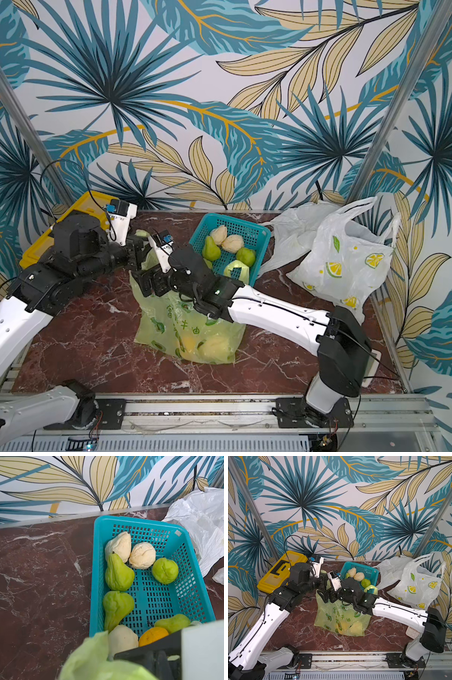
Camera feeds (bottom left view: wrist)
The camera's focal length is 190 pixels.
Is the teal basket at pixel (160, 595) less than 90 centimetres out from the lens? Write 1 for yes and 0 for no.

1

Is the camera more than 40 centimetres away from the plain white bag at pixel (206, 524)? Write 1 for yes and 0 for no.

1

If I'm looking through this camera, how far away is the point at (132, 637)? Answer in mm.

I'd say 378 millimetres.

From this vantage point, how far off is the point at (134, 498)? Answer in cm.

The point at (134, 498) sits about 67.8 centimetres away.

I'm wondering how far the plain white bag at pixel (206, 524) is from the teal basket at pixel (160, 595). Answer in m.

Around 0.252 metres, point to point.

